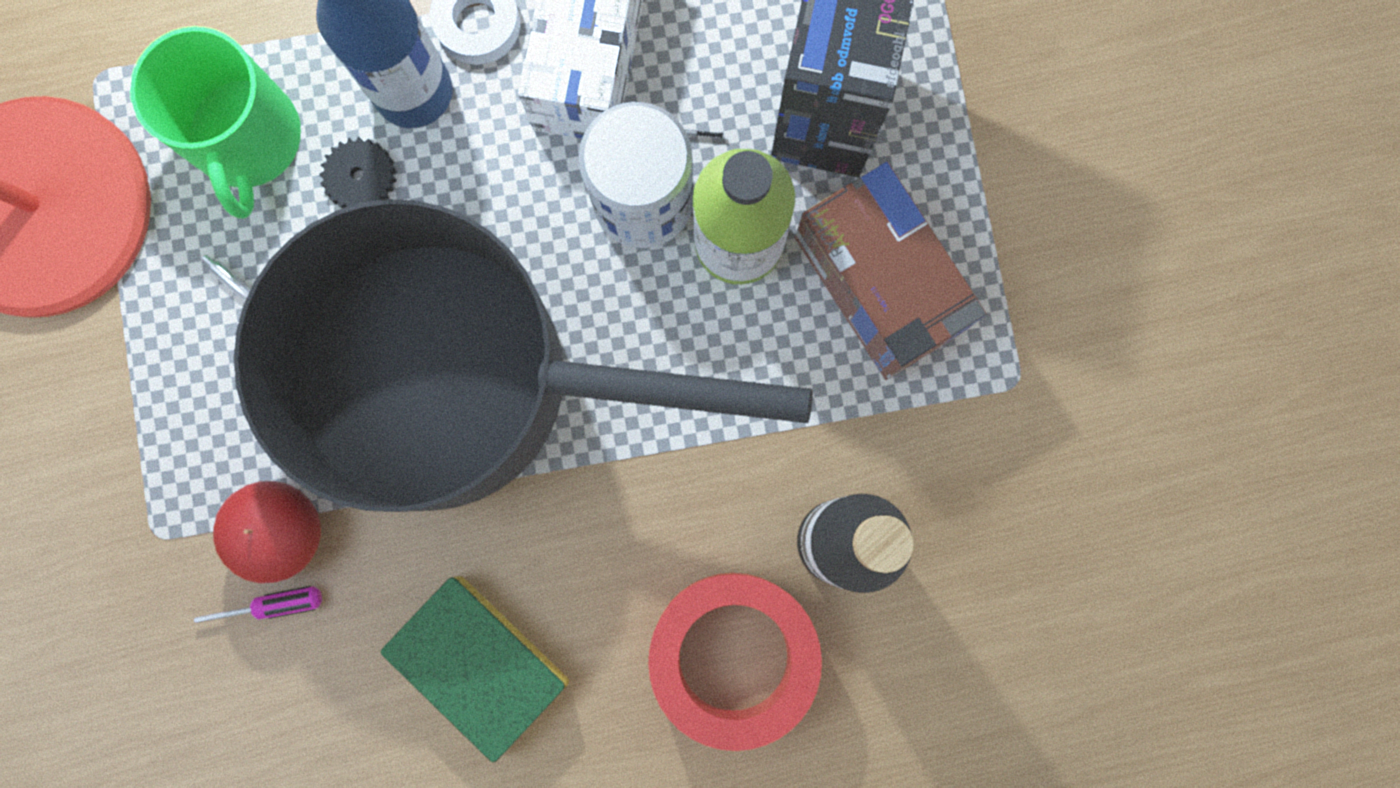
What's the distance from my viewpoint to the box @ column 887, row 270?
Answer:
852 mm
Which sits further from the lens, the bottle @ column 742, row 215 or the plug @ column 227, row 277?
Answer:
The plug
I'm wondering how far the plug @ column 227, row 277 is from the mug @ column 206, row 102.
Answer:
135 mm
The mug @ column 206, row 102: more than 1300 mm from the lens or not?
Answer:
Nope
